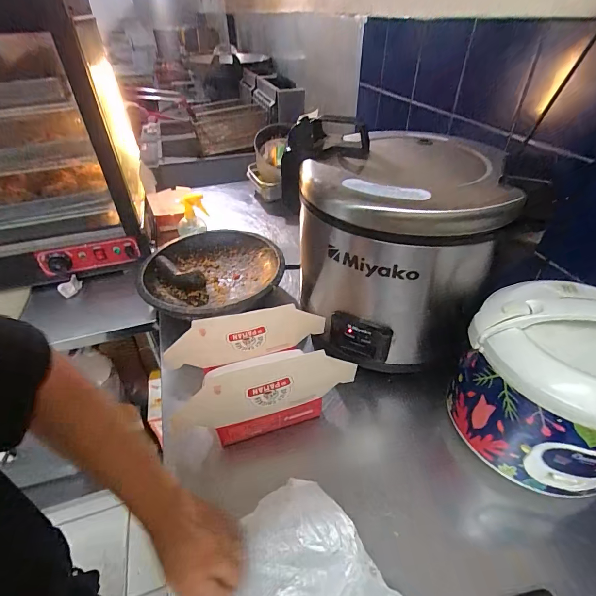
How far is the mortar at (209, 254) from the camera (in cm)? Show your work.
Edge pixels: (137, 285), (285, 262)
Actual size ≈ 37.5 cm
Size in pixels = √((285 − 137)² + (285 − 262)²) = 150 px
Focal length ≈ 350 px
Distance = focal length × actual size ÷ size in pixels = 350 × 37.5 ÷ 150 = 87.5 cm
